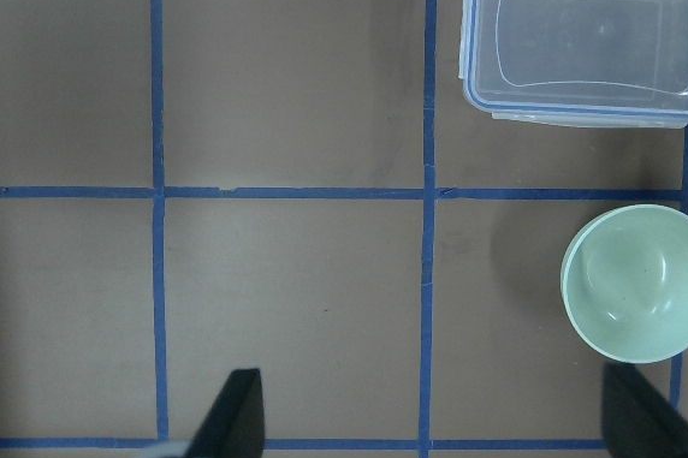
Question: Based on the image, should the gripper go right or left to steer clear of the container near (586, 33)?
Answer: left

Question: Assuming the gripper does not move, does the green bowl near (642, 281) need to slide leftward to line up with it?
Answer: yep

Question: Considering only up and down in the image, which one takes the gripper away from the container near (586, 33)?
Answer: down

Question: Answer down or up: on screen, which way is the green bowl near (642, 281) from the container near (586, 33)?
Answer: down

